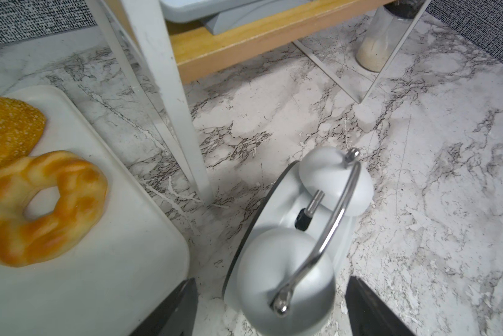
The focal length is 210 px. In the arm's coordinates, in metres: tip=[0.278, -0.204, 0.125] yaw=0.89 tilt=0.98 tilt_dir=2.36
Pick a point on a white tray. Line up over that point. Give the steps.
White tray: pixel (69, 304)
Where the gripper would land: (269, 288)
Offset right in the image ≈ -0.152 m
Offset up in the image ≈ -0.008 m
Image right, in the arm's axes = (cos(yaw), sin(yaw)) = (cos(0.89), sin(0.89)) = (0.629, 0.777)
Image up, in the arm's axes = (-sin(yaw), cos(yaw)) = (-0.777, 0.629)
Move = offset right × image right + offset up × image up = -0.152 × (0.629, 0.777) + (-0.008) × (-0.777, 0.629) = (-0.089, -0.123) m
New position = tip + move = (0.278, -0.204) + (-0.089, -0.123) = (0.189, -0.327) m
Length of the move = √((-0.089)² + (-0.123)²) = 0.152 m
Lined up before moving (within 0.02 m)? 0.152 ≥ 0.02, so no
